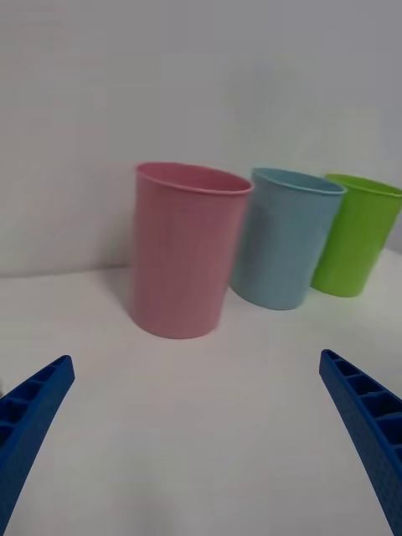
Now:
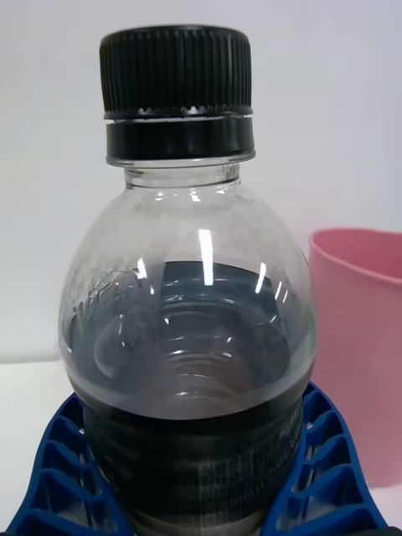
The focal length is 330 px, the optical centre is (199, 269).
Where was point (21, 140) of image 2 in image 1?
out of view
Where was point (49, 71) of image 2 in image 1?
out of view
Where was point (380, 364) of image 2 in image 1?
[176, 244]
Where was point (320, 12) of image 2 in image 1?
out of view
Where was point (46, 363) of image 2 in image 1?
out of view
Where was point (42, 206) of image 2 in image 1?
out of view
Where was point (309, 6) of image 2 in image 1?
out of view
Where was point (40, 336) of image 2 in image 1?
out of view
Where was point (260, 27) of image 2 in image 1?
out of view
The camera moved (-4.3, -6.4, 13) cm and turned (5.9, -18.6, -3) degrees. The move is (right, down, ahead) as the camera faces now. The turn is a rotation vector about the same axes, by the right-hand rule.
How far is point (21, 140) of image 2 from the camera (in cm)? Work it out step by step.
In image 1: out of view, so can't triangulate
Depth by eye ~ 35.5 cm
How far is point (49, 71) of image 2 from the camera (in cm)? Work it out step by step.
In image 1: out of view, so can't triangulate
Depth by eye ~ 33.7 cm
